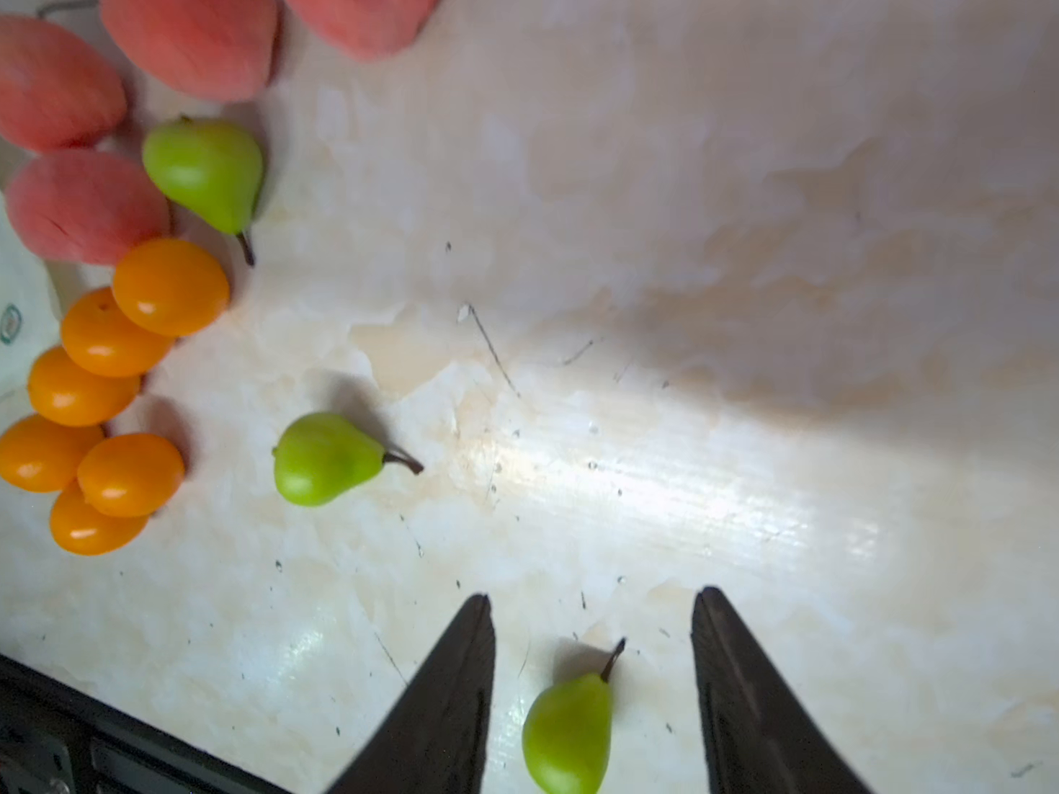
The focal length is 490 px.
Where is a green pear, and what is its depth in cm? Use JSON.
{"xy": [565, 738], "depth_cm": 15.6}
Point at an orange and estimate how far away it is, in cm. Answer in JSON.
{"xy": [167, 279], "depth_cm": 16.8}
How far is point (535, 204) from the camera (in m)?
0.152
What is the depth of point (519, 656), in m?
0.184
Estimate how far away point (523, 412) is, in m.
0.166
